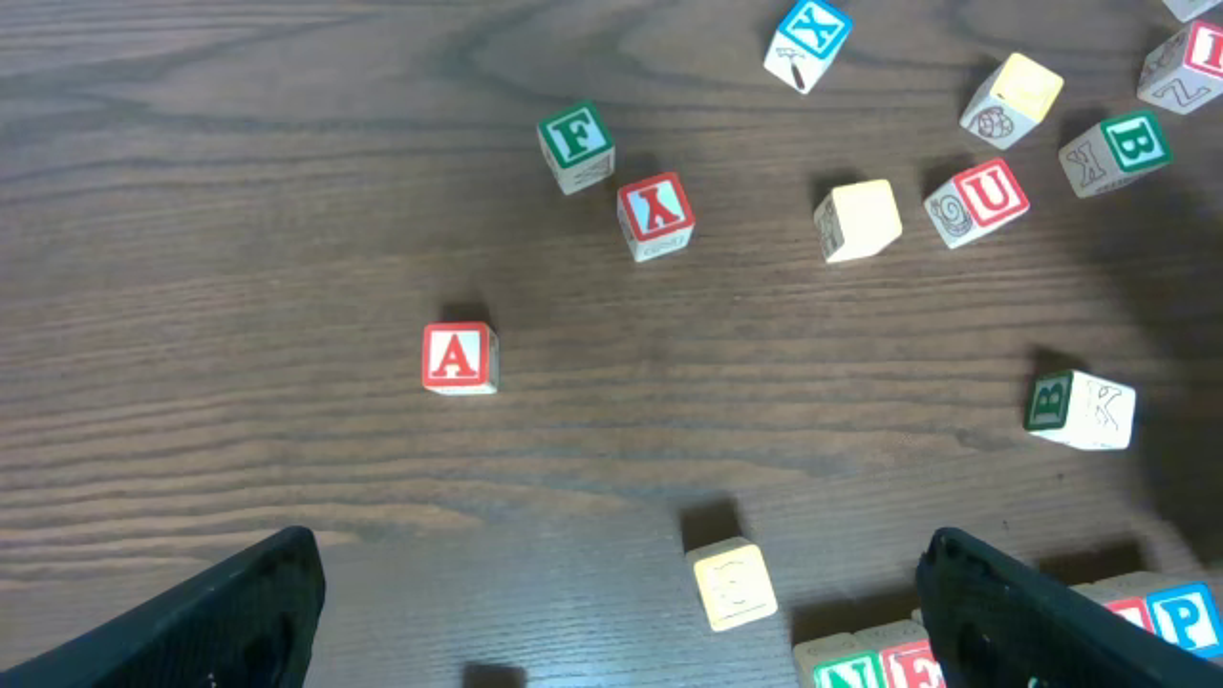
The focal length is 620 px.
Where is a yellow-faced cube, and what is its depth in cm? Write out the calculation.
Location: (729, 562)
Opposite edges: (720, 544), (746, 622)
Span in the image = sqrt((746 - 720)**2 + (622 - 544)**2) = 82 px
Real span ~ 3.4 cm
Distance = focal length * real span / span in the image = 620 * 3.4 / 82 = 25.7 cm
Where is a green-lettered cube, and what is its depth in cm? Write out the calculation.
Location: (576, 136)
Opposite edges: (561, 113), (595, 181)
Span in the image = sqrt((595 - 561)**2 + (181 - 113)**2) = 76 px
Real span ~ 3.9 cm
Distance = focal length * real span / span in the image = 620 * 3.9 / 76 = 31.8 cm
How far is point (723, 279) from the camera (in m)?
0.330
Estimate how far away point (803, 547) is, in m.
0.304
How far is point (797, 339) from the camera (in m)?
0.324
